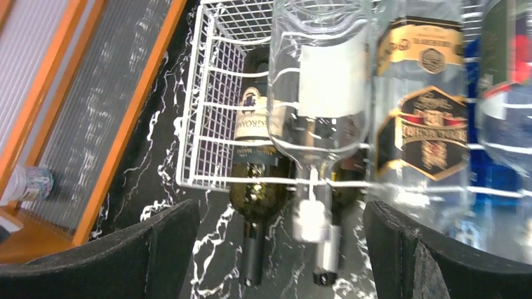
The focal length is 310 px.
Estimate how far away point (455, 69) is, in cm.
23.1
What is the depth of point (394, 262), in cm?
10.7
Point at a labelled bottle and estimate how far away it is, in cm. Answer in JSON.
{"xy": [420, 158], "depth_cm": 22.0}
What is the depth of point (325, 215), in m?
0.261
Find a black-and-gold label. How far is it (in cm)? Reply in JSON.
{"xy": [422, 131], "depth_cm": 22.3}
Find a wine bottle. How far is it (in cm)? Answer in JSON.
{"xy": [257, 198], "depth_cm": 35.9}
